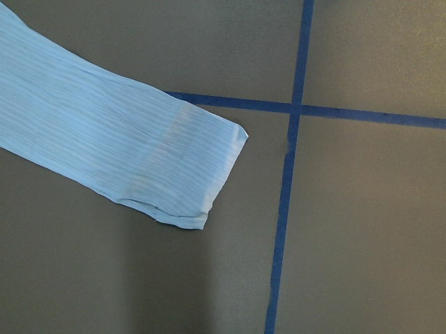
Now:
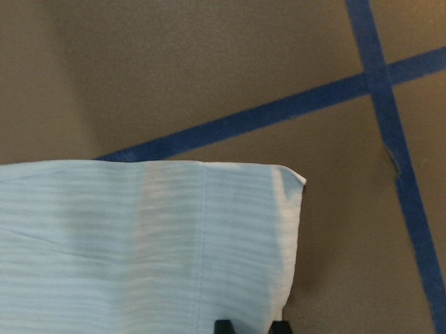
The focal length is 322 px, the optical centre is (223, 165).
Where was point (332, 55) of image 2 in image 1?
[281, 90]
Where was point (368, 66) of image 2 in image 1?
[294, 101]
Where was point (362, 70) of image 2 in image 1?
[290, 102]
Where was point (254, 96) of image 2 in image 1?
[242, 94]
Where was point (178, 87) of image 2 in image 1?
[212, 76]
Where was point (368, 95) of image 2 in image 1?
[289, 114]
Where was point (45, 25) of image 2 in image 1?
[168, 26]
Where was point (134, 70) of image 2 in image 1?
[196, 61]
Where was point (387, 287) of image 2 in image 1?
[263, 200]
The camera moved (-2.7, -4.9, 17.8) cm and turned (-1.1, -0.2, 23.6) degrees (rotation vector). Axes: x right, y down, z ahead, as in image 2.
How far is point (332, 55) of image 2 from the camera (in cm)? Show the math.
In image 1: (281, 90)
Lens distortion: small
With the camera's turn undone = (281, 90) rotated by (1.1, 0.2, -23.6) degrees = (246, 66)
Parallax in x = 246 − 332 = -86 px
Pixels from centre = 246 − 223 = 23 px
Depth = (focal length × move right − pixels from centre × move ahead) ÷ parallax = (322 × (-2.7) − 23 × 17.8) ÷ (-86) = (-869.4 − 409.4) ÷ (-86) = -1278.8 ÷ (-86) = 14.9 cm
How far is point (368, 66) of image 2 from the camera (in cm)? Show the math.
In image 1: (294, 101)
Lens distortion: small
With the camera's turn undone = (294, 101) rotated by (1.1, 0.2, -23.6) degrees = (262, 71)
Parallax in x = 262 − 368 = -106 px
Pixels from centre = 262 − 223 = 39 px
Depth = (focal length × move right − pixels from centre × move ahead) ÷ parallax = (322 × (-2.7) − 39 × 17.8) ÷ (-106) = (-869.4 − 694.2) ÷ (-106) = -1563.6 ÷ (-106) = 14.8 cm
